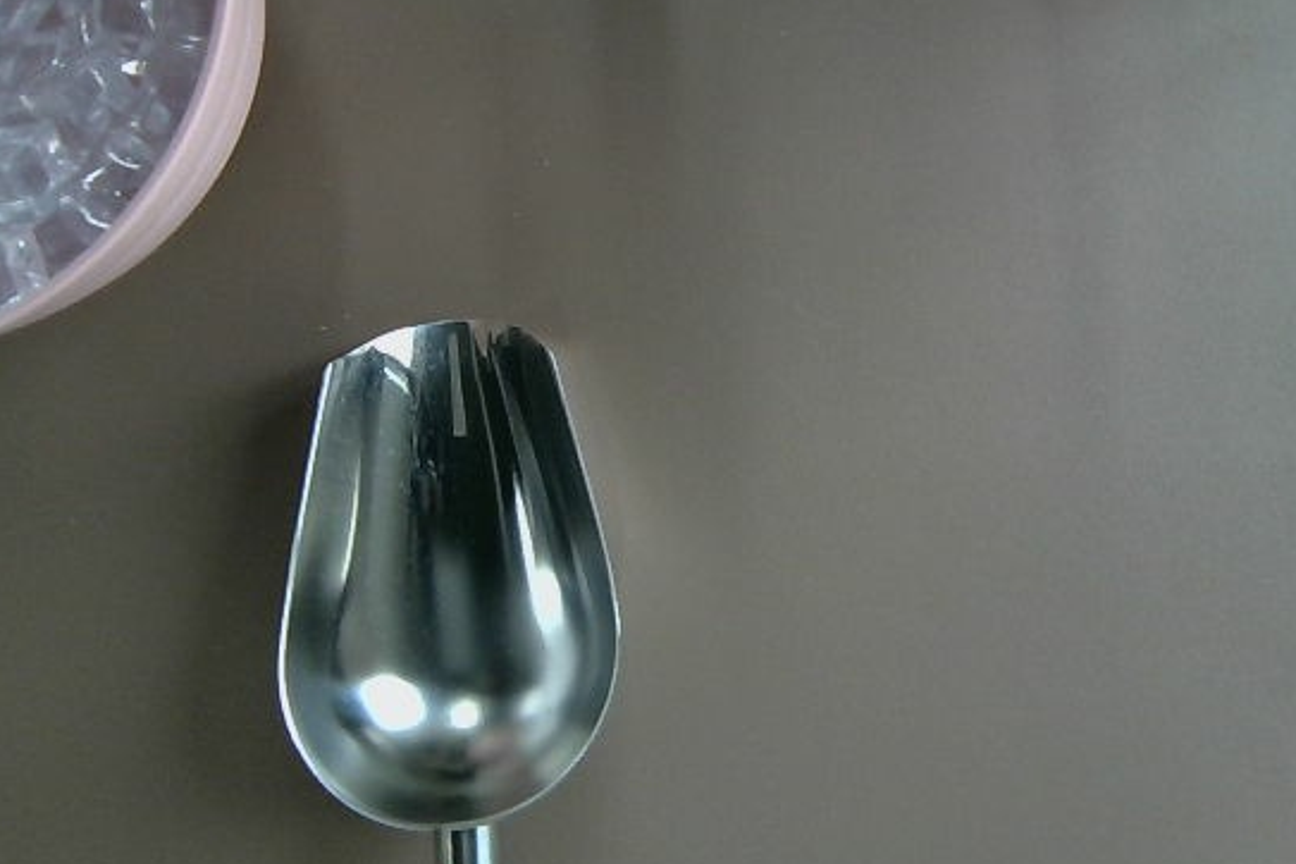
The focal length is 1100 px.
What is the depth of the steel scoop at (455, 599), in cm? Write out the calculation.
Physical size ≈ 14.3 cm
Opposite edges: (423, 826), (493, 335)
Size in pixels = √((493 - 423)² + (826 - 335)²) = 496 px
Distance = focal length × physical size / size in pixels = 1100 × 14.3 / 496 = 31.7 cm
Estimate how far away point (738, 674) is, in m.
0.357
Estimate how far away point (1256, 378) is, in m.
0.366
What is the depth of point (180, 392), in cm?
35.2
